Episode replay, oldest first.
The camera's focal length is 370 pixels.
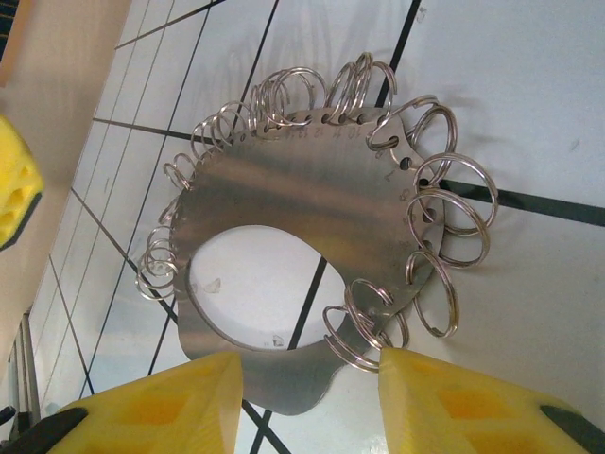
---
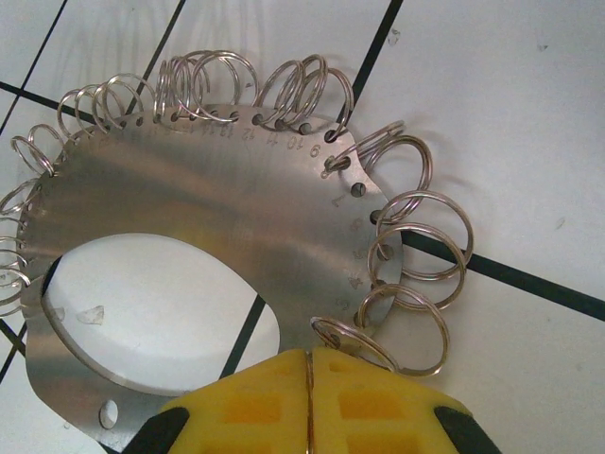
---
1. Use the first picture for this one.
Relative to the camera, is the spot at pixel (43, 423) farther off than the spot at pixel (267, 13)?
no
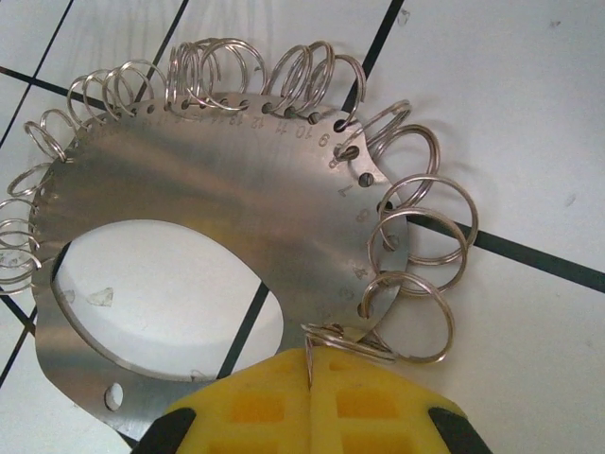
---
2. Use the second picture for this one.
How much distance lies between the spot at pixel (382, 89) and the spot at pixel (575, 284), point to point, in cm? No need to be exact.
7 cm or so.
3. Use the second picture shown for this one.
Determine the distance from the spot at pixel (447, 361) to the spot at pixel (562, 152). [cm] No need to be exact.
That's roughly 6 cm.
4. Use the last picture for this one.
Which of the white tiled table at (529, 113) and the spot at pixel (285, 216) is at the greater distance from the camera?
The spot at pixel (285, 216) sits farther back.
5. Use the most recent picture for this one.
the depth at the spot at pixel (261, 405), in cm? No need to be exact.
About 7 cm from the camera.
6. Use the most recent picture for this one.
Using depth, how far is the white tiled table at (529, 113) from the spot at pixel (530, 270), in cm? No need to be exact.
approx 4 cm
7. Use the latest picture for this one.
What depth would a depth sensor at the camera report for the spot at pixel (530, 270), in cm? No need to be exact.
8 cm, roughly.
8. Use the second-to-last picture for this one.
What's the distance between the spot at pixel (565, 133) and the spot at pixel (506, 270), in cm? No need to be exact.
Just about 4 cm.
